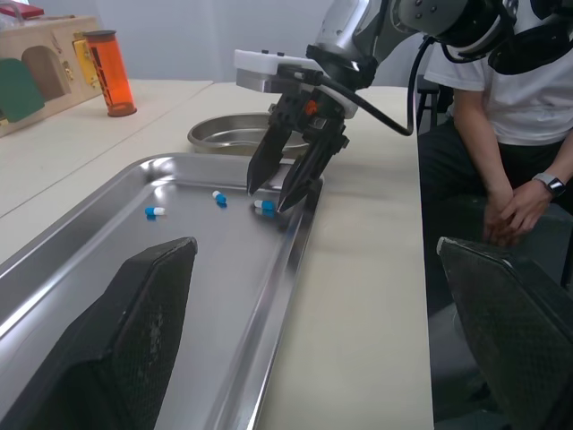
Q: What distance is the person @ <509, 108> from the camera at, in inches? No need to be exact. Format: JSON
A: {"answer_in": 34}
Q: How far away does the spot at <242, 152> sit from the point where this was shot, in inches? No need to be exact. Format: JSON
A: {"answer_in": 16}
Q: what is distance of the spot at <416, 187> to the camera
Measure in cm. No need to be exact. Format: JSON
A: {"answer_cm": 36}
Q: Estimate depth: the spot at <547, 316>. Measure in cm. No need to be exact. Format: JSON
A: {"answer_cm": 6}
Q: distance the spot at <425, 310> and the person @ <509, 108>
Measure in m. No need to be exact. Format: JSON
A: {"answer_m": 0.83}
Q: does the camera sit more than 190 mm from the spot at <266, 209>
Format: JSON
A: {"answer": true}
